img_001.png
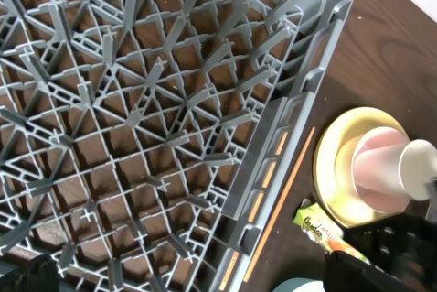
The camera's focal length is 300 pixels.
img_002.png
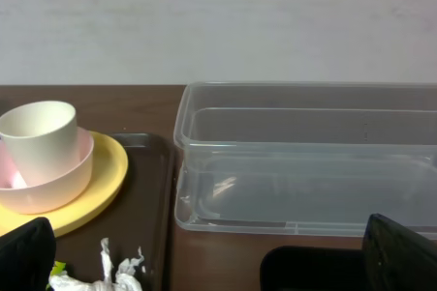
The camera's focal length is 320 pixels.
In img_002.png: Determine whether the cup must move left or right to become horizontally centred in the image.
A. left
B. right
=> B
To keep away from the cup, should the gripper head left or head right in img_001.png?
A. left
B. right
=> A
